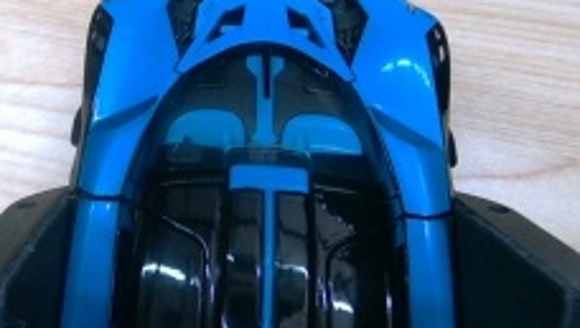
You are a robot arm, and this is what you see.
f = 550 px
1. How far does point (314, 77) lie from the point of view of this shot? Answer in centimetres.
About 9.3 centimetres
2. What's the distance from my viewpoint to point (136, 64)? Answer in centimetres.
About 8.9 centimetres
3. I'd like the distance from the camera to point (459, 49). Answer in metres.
About 0.150 metres
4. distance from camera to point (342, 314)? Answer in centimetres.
About 8.1 centimetres
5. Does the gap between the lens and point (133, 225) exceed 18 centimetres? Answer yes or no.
No
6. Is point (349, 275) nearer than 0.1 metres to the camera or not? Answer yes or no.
Yes
